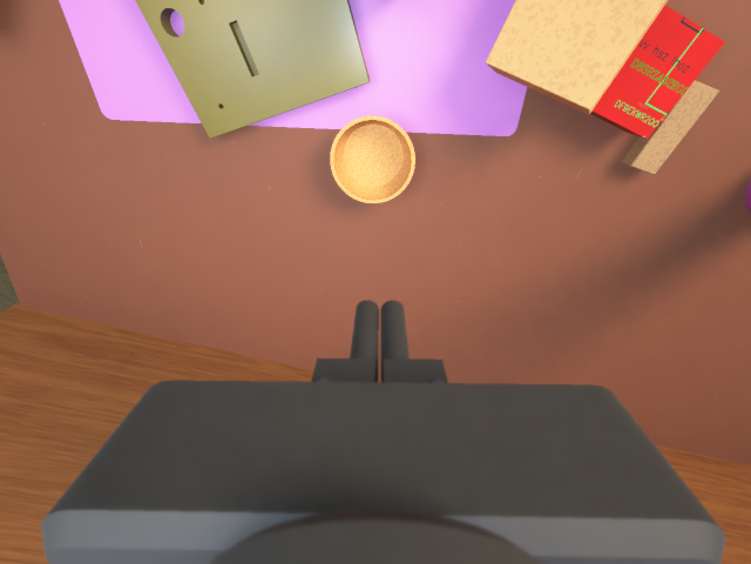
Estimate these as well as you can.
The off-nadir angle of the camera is 34 deg.
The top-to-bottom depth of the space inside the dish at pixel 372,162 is 2 cm.
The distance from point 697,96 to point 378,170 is 30 cm.
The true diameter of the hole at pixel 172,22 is 2 cm.
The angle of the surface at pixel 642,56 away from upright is 90 deg.
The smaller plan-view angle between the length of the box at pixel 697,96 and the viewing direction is 15 deg.
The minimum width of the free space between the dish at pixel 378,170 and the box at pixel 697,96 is 22 cm.
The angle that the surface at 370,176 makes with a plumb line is 90 deg.
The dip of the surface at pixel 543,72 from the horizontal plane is 31 deg.
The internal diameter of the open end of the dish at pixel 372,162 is 8 cm.
